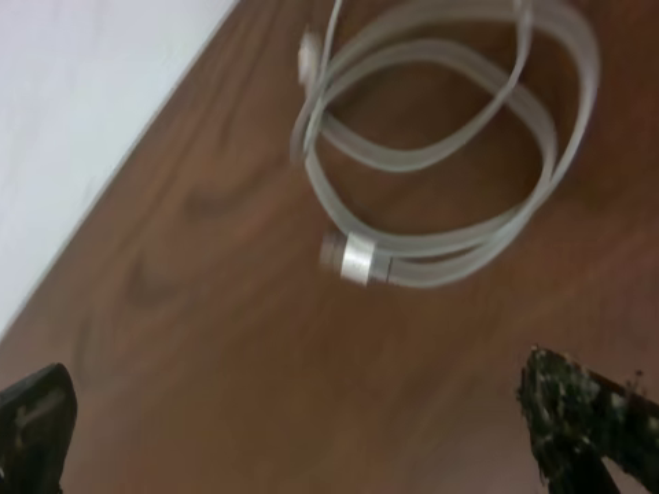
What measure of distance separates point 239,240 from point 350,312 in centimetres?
7.8

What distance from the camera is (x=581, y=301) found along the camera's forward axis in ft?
0.573

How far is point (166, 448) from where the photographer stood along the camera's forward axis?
0.274 meters

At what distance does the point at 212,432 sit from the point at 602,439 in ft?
0.748

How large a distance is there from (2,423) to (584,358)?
0.596 feet

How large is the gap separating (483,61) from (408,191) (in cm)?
6.2

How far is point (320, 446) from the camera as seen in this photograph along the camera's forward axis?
0.223m

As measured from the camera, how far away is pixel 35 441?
0.076 metres

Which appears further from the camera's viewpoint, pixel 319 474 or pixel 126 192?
pixel 126 192

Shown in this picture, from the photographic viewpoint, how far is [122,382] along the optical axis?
296mm

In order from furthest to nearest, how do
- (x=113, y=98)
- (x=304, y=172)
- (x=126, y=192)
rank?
(x=126, y=192) → (x=113, y=98) → (x=304, y=172)

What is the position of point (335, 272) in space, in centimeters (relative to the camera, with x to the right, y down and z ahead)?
(0.2, 1.3, 22.2)

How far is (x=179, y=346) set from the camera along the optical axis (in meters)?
0.271

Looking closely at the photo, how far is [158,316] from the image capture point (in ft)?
0.923

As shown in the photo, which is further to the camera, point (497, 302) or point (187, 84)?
point (187, 84)

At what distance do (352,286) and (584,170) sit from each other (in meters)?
0.106

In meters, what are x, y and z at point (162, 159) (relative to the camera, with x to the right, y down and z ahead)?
(-0.110, -0.058, 0.285)

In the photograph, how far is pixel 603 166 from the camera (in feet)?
0.567

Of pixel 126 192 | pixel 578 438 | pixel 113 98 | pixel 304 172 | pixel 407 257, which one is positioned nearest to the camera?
pixel 578 438

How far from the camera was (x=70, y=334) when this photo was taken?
32.7 centimetres

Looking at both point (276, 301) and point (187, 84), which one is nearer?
point (276, 301)

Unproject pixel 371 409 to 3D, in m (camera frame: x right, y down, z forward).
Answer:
(0.019, 0.076, 0.212)
